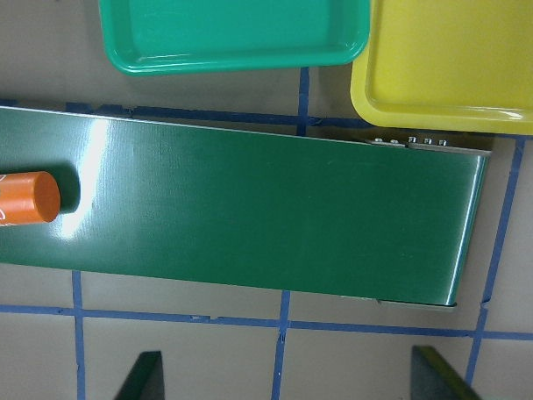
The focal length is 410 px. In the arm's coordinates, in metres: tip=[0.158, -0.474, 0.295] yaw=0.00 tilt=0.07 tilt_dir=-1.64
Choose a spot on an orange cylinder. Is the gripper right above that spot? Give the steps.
Orange cylinder: at (25, 197)
Spot straight below the gripper: (268, 228)
Gap right in the picture ≈ -0.207 m
Gap up in the picture ≈ 0.040 m
Picture right, in the arm's axes = (cos(yaw), sin(yaw)) = (cos(0.00), sin(0.00)) = (1.000, 0.000)
Picture up, in the arm's axes = (-sin(yaw), cos(yaw)) = (0.000, 1.000)
Move = gap right · picture right + gap up · picture up = -0.207 · (1.000, 0.000) + 0.040 · (0.000, 1.000) = (-0.207, 0.040) m
New position = tip + move = (0.158, -0.474) + (-0.207, 0.040) = (-0.049, -0.434) m
Length of the move = √((-0.207)² + 0.040²) = 0.211 m
Lined up (within 0.02 m)? 0.211 ≥ 0.02, so no
